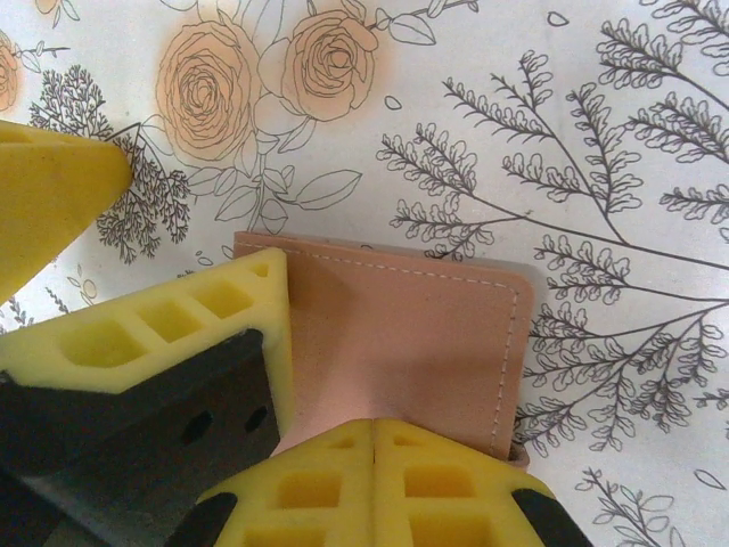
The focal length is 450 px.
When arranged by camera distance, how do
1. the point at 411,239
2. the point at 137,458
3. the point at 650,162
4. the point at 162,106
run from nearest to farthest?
the point at 137,458 → the point at 650,162 → the point at 411,239 → the point at 162,106

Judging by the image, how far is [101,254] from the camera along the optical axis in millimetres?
161

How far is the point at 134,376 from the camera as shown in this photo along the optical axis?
6.4 cm

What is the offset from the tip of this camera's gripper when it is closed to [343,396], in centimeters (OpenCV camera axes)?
(-0.7, -0.4, 2.1)

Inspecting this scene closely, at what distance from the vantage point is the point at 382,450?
0.249 feet

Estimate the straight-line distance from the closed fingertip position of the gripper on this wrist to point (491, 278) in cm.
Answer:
4.3

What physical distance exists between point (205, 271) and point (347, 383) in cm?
4.5

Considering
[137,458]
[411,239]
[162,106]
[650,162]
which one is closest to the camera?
[137,458]

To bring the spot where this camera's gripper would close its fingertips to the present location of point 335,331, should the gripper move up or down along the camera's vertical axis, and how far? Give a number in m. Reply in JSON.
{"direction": "up", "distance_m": 0.021}

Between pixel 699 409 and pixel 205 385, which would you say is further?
pixel 699 409

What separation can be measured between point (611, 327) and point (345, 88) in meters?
0.082

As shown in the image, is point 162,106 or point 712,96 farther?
point 162,106

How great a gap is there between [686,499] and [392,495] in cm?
7.2

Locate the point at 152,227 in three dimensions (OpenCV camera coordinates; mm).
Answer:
(-72, -15, 147)

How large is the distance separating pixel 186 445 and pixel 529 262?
7.6 centimetres

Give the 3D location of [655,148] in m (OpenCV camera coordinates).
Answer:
(0.055, -0.024, 0.085)

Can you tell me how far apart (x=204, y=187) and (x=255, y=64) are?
0.039m

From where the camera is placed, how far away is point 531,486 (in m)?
0.064

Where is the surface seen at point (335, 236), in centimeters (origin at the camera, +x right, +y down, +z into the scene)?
(-0.9, -1.0, 11.8)

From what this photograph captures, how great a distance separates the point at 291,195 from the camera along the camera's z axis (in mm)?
122

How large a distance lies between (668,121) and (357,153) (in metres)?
0.066

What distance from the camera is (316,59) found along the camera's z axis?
0.367ft

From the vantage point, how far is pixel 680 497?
0.093 meters

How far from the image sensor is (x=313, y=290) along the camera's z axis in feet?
0.370

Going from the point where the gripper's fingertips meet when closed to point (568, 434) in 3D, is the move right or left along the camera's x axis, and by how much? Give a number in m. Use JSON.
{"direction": "right", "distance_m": 0.045}

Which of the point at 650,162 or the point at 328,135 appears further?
the point at 328,135

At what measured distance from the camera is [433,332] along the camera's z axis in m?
0.102
